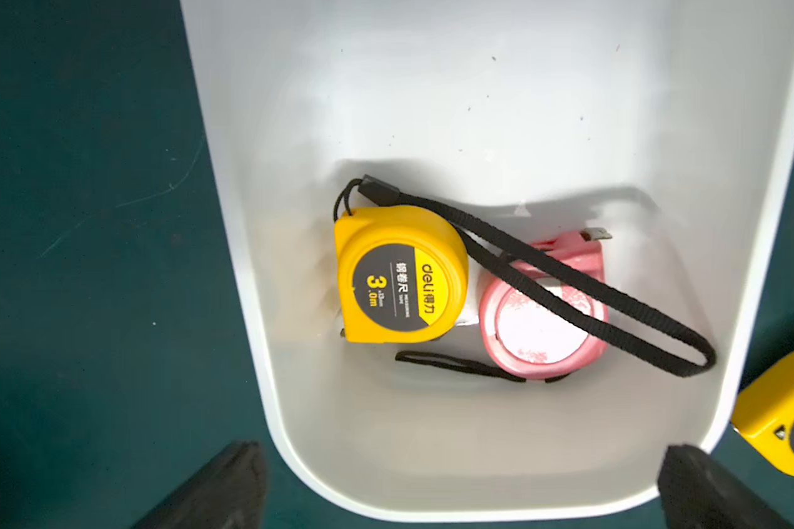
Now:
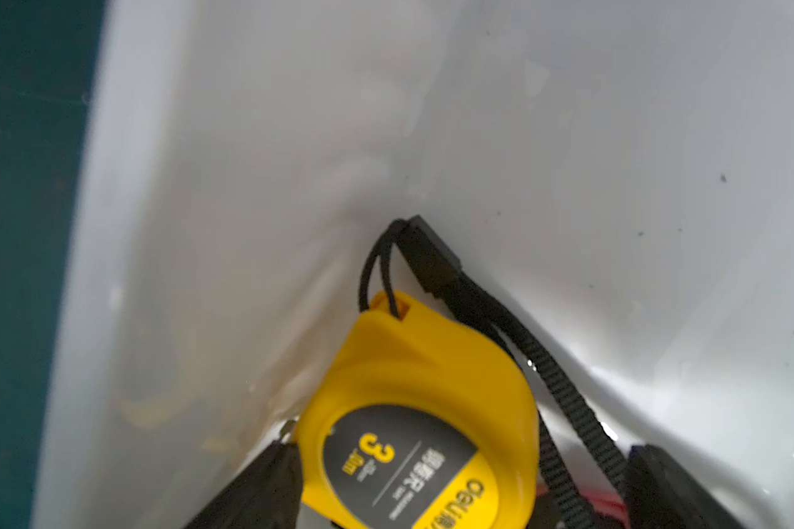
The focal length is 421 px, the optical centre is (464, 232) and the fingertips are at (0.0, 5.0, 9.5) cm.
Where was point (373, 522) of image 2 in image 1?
[402, 326]
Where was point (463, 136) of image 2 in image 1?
[356, 108]
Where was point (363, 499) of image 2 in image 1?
[390, 316]
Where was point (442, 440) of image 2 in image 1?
[397, 254]
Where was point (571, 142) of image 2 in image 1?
[409, 80]
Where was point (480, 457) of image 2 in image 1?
[417, 250]
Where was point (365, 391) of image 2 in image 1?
[355, 257]
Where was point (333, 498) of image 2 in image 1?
[377, 326]
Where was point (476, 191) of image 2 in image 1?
[377, 133]
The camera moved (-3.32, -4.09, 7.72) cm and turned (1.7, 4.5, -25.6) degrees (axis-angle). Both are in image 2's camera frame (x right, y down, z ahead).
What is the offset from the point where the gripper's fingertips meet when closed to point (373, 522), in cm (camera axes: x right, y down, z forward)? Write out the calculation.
In image 1: (402, 326)
Lens distortion: small
Without the rotation = (402, 326) rotated by (-1.7, -4.5, 25.6) degrees = (330, 296)
Disparity in y = 296 - 522 = -226 px
Pixels from centre = 296 - 232 = 64 px
Depth = (focal length * move down - pixels from centre * move ahead) / disparity = (421 * (-4.09) - 64 * 7.72) / (-226) = (-1721.89 - 494.08) / (-226) = -2215.97 / (-226) = 9.8 cm
Right of the camera: about -2.1 cm
Down from the camera: about 6.3 cm
From the fingertips = (right, down, depth) - fingertips = (-2.1, 6.3, 9.8) - (0.0, 5.0, 9.5) = (-2.1, 1.3, 0.3) cm
Between the fingers? maybe
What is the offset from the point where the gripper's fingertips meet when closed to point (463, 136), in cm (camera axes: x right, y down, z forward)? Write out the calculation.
In image 1: (356, 108)
Lens distortion: small, but non-square pixels can throw off triangulation
Depth: about 9.3 cm
Right of the camera = (x - centre x) * depth / focal length = (463 - 464) * 9.3 / 421 = 0.0 cm
Down from the camera = (y - centre y) * depth / focal length = (136 - 232) * 9.3 / 421 = -2.1 cm
From the fingertips = (right, down, depth) - fingertips = (0.0, -2.1, 9.3) - (0.0, 5.0, 9.5) = (0.0, -7.1, -0.2) cm
Between the fingers? no
